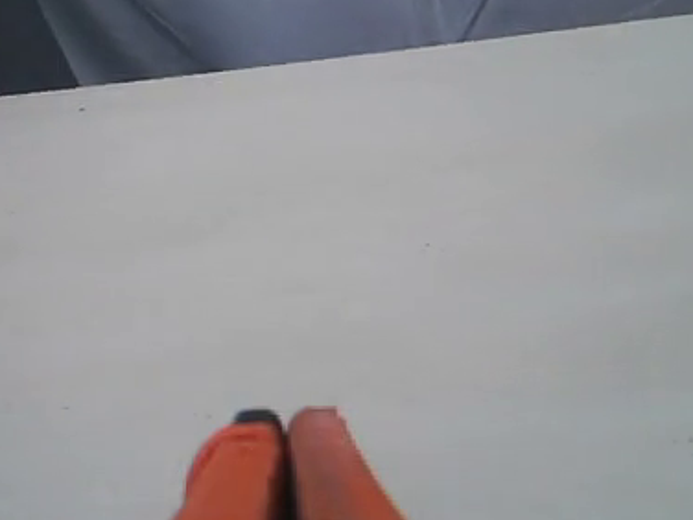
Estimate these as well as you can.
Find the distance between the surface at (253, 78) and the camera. I'd estimate 666 mm.
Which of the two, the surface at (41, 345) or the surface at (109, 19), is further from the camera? The surface at (109, 19) is farther.
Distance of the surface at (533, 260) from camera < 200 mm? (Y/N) N
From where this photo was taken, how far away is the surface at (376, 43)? Somewhere near 822 mm.
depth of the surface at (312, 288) 445 mm from the camera.
